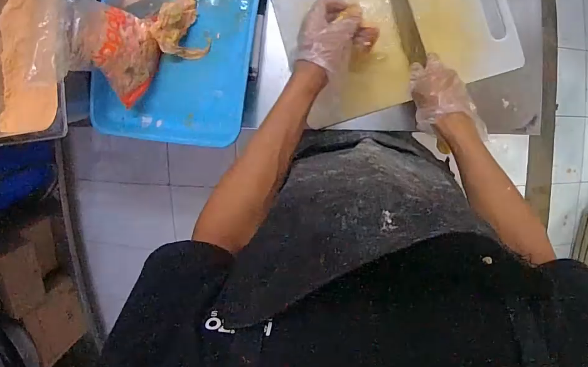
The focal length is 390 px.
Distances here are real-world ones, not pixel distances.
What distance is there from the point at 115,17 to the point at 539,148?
4.987ft

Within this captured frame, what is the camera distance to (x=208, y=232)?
1.428 feet

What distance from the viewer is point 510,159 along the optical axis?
4.498 ft

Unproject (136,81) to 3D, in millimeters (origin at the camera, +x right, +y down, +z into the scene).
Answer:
(-266, -158, 586)

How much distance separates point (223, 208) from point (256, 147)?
82 millimetres

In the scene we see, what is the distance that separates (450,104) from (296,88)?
0.208 metres

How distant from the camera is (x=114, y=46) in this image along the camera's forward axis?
1.695ft

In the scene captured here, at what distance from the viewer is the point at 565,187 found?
1.358 m

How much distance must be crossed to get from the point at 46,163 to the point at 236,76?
1172 millimetres

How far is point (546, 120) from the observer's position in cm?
130.4

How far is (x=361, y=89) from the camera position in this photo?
59.7 centimetres

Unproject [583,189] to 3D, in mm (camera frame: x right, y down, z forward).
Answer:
(1228, 64, 1318)

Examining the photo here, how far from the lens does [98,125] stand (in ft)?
2.091

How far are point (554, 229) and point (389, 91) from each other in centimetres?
136.0

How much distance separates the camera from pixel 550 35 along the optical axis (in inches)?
46.52

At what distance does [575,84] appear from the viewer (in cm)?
124.8

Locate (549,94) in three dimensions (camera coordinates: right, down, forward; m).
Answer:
(1.013, -0.338, 1.261)

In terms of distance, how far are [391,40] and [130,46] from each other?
0.424 m
